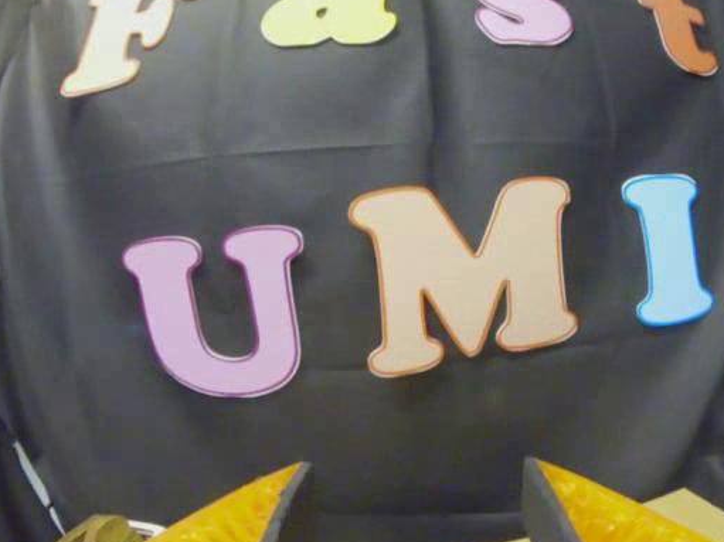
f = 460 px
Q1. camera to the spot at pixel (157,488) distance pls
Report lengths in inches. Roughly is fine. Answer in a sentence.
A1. The spot at pixel (157,488) has a depth from the camera of 25 inches.

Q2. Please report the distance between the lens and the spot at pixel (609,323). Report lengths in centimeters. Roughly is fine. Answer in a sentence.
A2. The spot at pixel (609,323) has a depth from the camera of 64 centimeters.

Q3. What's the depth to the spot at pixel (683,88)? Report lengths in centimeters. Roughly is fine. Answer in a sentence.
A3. The spot at pixel (683,88) is at a depth of 70 centimeters.

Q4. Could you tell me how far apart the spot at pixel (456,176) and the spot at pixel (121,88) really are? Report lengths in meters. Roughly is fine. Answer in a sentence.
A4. A string stretched from the spot at pixel (456,176) to the spot at pixel (121,88) would measure 0.59 meters.

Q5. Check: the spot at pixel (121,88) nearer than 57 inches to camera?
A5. Yes.

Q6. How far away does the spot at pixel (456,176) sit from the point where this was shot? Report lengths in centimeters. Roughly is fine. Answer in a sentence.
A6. The spot at pixel (456,176) is at a depth of 66 centimeters.

